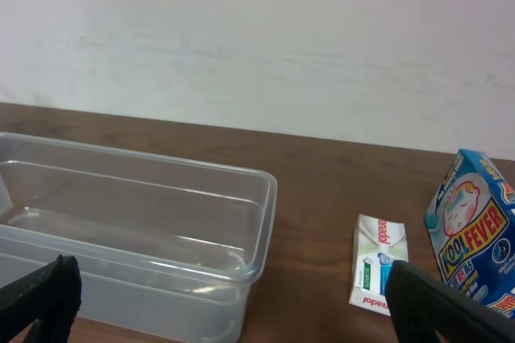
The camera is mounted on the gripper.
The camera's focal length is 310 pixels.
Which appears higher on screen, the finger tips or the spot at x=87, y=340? The finger tips are higher in the photo.
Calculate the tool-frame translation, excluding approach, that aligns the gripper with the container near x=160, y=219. It's 8.2 cm to the left and 12.4 cm down.
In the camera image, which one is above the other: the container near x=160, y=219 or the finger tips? The container near x=160, y=219 appears above the finger tips in the camera image.
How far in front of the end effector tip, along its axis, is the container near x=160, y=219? About 22.1 cm, forward only.
